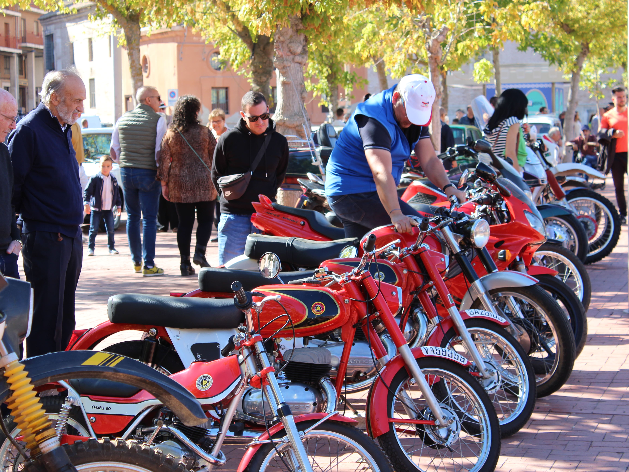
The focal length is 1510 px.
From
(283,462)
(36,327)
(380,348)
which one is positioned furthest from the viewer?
(36,327)

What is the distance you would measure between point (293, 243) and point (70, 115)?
69.2 inches

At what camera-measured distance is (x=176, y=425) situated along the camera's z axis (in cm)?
608

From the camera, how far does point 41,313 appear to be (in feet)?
28.8

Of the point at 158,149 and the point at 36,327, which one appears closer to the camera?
the point at 36,327

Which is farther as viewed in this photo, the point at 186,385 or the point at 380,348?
the point at 380,348

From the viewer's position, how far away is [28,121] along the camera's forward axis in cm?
859

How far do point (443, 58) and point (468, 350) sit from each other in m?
26.1

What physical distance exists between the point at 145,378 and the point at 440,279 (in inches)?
136

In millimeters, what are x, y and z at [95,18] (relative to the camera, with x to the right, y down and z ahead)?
(-5928, -5884, 40800)

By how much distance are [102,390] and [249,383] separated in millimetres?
598

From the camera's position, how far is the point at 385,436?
6.81 meters

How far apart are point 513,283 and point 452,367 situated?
6.56 ft

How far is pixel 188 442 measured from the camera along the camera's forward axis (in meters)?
5.83

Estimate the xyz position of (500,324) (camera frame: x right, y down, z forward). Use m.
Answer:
(0.99, 0.47, 8.05)

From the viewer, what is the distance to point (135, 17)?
3809 cm

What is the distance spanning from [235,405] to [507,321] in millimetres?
2595

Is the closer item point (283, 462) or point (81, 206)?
point (283, 462)

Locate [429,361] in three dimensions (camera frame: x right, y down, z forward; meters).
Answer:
(0.52, 0.57, 6.85)

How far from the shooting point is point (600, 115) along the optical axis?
5204 centimetres

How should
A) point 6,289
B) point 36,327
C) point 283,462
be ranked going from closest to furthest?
point 6,289 → point 283,462 → point 36,327

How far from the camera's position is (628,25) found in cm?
1355

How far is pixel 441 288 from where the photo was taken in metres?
8.10
